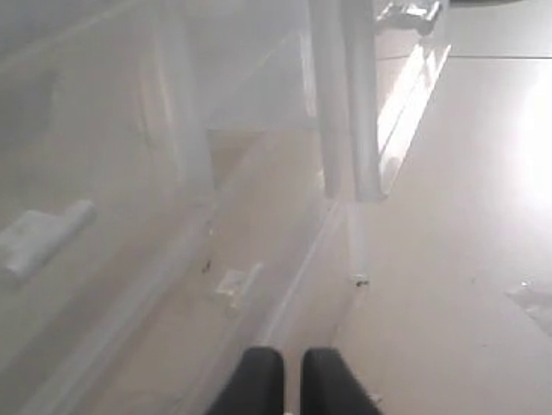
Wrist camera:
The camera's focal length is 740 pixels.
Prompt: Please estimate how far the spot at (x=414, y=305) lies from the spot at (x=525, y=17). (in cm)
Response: Approx. 56.9cm.

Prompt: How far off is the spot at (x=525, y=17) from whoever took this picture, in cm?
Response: Approx. 84.5cm.

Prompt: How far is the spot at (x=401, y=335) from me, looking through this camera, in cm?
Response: Approx. 36.7cm.

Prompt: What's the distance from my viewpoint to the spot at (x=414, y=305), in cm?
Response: Approx. 38.8cm.

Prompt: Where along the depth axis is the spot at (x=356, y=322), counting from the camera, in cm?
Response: Approx. 38.1cm.

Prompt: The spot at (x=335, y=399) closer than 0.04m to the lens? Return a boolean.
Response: False

